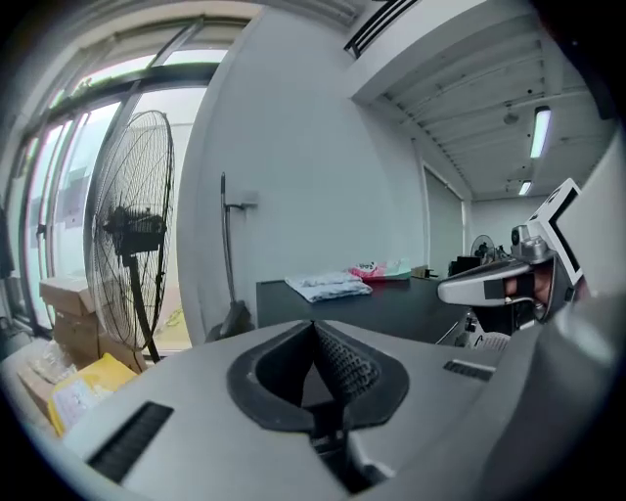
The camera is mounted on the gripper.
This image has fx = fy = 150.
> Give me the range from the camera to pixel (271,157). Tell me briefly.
The depth of pixel (271,157) is 803 mm.
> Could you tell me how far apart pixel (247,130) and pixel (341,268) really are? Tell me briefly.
Pixel (247,130) and pixel (341,268) are 1104 mm apart.
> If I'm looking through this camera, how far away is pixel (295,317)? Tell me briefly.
The z-distance from the camera to pixel (295,317) is 293 mm.
